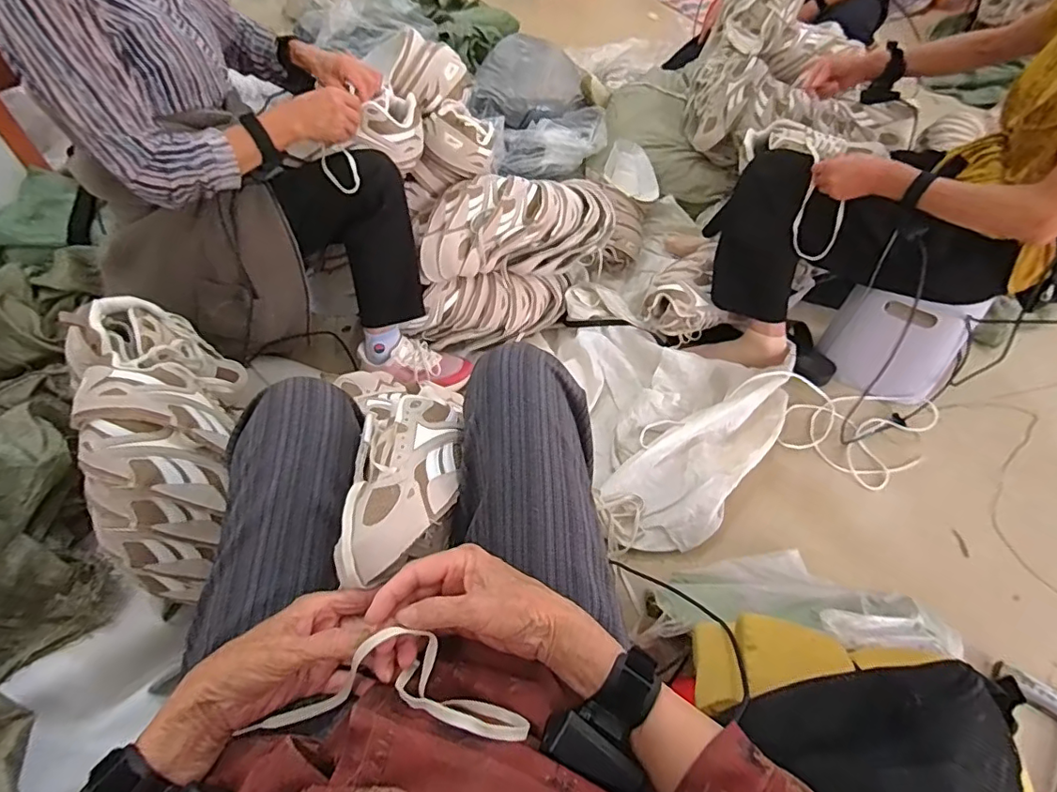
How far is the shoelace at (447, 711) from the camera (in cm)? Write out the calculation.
Endpoints: (235, 733), (528, 738)
Real size ≈ 21.3 cm
Size in pixels = √((528 - 235)² + (738 - 733)²) = 293 px
Focal length ≈ 540 px
Distance from the camera = focal length × real size / size in pixels = 540 × 21.3 / 293 = 39.3 cm
